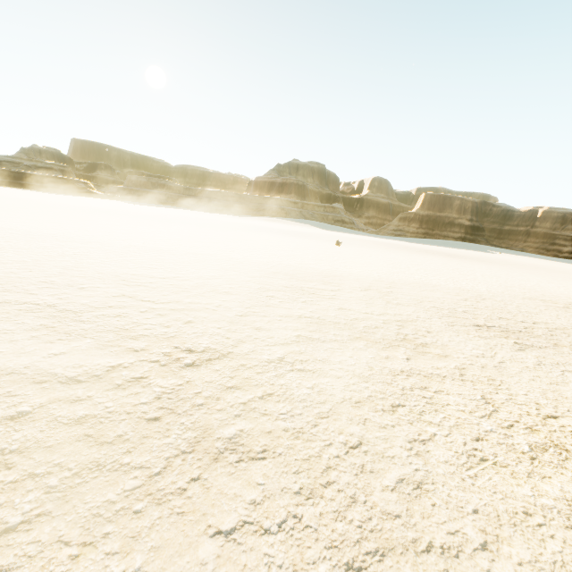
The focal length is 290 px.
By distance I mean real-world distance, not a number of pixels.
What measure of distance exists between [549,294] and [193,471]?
13893mm

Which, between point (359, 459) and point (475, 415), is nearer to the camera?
point (359, 459)

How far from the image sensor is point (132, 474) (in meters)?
1.58

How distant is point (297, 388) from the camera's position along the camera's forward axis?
2596mm

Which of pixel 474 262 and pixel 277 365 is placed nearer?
pixel 277 365

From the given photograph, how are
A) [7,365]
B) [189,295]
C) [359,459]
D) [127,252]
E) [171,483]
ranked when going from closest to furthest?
[171,483] < [359,459] < [7,365] < [189,295] < [127,252]

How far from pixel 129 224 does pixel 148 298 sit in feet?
48.0

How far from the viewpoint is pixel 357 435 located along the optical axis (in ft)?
6.89

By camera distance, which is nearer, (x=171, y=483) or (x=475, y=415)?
(x=171, y=483)

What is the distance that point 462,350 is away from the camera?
13.2 feet

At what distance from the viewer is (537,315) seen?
6.87 metres

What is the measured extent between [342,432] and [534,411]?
2.05 metres

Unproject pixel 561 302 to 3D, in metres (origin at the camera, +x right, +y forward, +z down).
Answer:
(8.97, 9.30, 0.54)

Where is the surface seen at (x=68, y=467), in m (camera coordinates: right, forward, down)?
(-1.19, 1.57, 1.00)

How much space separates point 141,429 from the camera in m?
1.90

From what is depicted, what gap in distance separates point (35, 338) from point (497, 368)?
17.2ft

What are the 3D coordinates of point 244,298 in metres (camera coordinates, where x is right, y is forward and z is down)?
(-0.75, 5.17, 0.22)

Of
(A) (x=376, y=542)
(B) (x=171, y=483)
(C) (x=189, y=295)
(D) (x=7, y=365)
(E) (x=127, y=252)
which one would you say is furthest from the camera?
(E) (x=127, y=252)

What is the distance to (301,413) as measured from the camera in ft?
7.43

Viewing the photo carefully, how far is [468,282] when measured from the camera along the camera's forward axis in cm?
1105

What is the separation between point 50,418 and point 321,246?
18.5 meters

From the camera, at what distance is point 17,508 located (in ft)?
4.40

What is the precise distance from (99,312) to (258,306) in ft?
7.38
